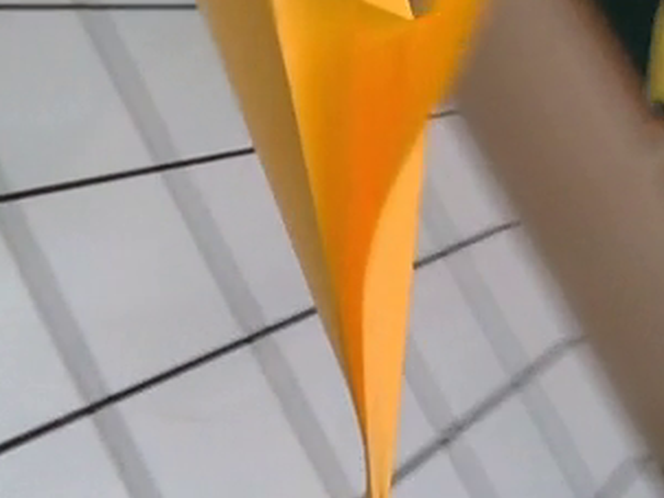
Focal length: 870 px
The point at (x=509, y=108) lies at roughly 74 cm from the camera.
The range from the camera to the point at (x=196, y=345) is 42 cm.
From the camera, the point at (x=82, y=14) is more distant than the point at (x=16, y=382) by 12 cm.
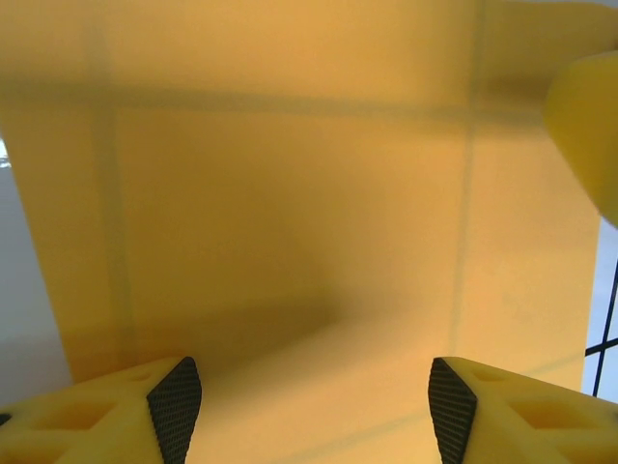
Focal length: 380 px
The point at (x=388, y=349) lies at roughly 12 cm from the camera.
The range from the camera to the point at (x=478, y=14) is 11 cm.
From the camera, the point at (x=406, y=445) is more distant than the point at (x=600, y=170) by 5 cm.
